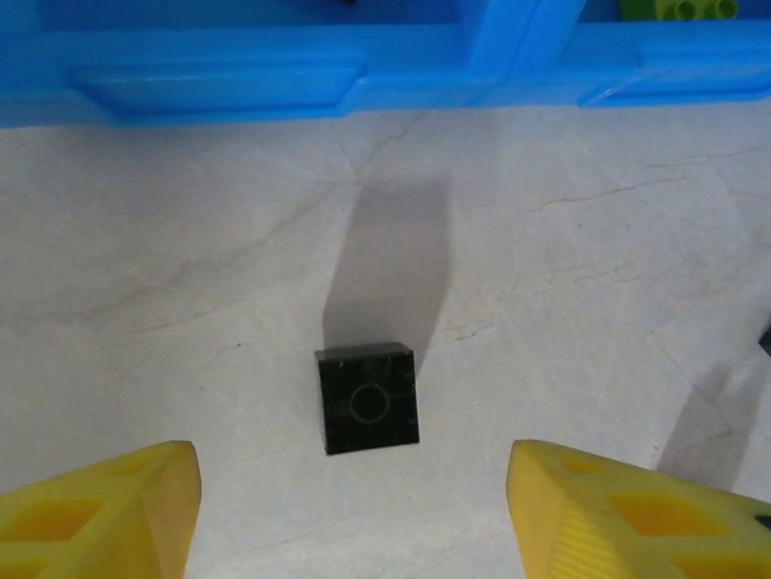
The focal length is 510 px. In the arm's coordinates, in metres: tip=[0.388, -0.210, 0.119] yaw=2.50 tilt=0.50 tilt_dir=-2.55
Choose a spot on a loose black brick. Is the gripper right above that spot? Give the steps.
Loose black brick: pixel (367, 415)
Where the gripper would land: (305, 376)
Offset right in the image ≈ 0.019 m
Offset up in the image ≈ -0.010 m
Image right, in the arm's axes = (cos(yaw), sin(yaw)) = (cos(2.50), sin(2.50)) = (-0.801, 0.598)
Image up, in the arm's axes = (-sin(yaw), cos(yaw)) = (-0.598, -0.801)
Move = offset right × image right + offset up × image up = 0.019 × (-0.801, 0.598) + (-0.010) × (-0.598, -0.801) = (-0.009, 0.019) m
New position = tip + move = (0.388, -0.210) + (-0.009, 0.019) = (0.379, -0.191) m
Distance to move = √((-0.009)² + 0.019²) = 0.021 m
Lined up (within 0.02 m)? 0.021 ≥ 0.02, so no
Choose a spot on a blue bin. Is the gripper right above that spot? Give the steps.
Blue bin: pixel (265, 74)
Where the gripper would land: (305, 376)
Offset right in the image ≈ -0.015 m
Offset up in the image ≈ 0.089 m
Image right, in the arm's axes = (cos(yaw), sin(yaw)) = (cos(2.50), sin(2.50)) = (-0.801, 0.598)
Image up, in the arm's axes = (-sin(yaw), cos(yaw)) = (-0.598, -0.801)
Move = offset right × image right + offset up × image up = -0.015 × (-0.801, 0.598) + 0.089 × (-0.598, -0.801) = (-0.041, -0.080) m
New position = tip + move = (0.388, -0.210) + (-0.041, -0.080) = (0.347, -0.290) m
Distance to move = √((-0.041)² + (-0.080)²) = 0.090 m
Lined up (within 0.02 m)? 0.090 ≥ 0.02, so no
